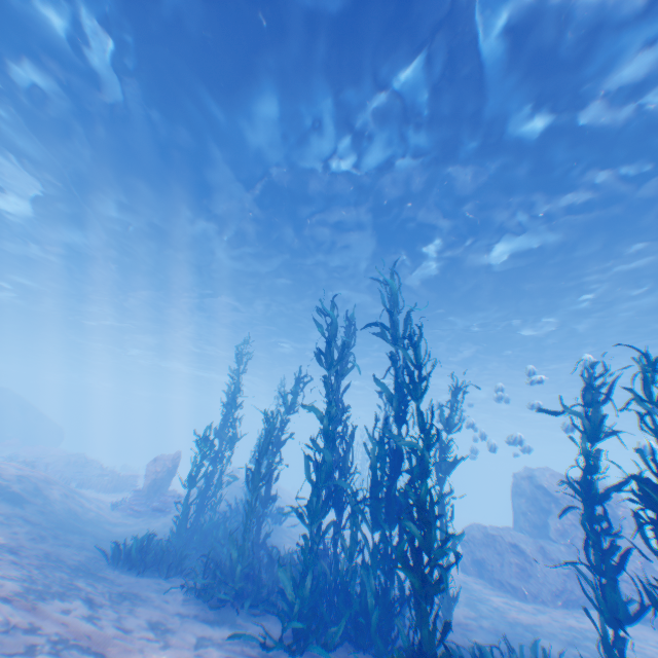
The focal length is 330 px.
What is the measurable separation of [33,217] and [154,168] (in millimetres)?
9409

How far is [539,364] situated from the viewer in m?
24.8

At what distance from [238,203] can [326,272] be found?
228 inches

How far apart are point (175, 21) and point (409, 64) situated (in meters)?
6.04

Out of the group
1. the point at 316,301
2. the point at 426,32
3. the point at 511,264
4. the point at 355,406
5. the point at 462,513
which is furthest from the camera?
the point at 462,513

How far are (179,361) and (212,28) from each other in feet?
120

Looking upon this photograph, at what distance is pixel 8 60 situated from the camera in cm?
980

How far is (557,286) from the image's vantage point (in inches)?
626

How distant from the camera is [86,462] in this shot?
24391 mm

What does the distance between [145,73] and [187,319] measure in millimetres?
19375

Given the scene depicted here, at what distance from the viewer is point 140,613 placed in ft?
19.7

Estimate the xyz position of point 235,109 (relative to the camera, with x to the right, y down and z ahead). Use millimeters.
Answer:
(-2879, -6792, 10180)

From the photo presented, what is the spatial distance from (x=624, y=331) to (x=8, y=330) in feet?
187

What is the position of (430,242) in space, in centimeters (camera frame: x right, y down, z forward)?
(442, -379, 1435)

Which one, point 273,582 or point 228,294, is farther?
point 228,294

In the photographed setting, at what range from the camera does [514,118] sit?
365 inches

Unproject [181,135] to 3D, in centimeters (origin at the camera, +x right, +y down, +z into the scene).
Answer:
(-506, -665, 1128)

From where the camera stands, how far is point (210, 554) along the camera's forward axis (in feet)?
27.1

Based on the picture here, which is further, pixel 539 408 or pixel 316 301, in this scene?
pixel 316 301

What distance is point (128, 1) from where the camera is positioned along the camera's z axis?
8086mm

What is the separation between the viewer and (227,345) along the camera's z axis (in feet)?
103

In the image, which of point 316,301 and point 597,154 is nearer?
point 597,154

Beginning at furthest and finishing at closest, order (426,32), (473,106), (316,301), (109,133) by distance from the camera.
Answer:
1. (316,301)
2. (109,133)
3. (473,106)
4. (426,32)
